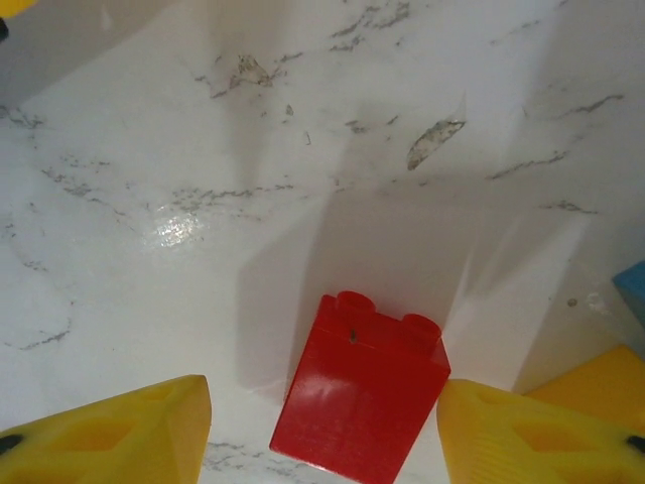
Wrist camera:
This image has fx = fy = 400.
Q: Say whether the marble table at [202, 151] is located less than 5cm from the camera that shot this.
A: No
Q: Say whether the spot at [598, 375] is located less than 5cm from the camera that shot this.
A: No
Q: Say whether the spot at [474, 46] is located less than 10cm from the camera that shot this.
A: Yes
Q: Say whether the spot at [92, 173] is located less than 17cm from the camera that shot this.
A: Yes
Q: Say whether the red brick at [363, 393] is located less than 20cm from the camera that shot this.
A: Yes
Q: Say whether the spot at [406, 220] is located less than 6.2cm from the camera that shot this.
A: No
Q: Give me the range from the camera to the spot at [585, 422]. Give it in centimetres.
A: About 6.9cm
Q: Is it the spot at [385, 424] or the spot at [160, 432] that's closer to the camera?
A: The spot at [160, 432]
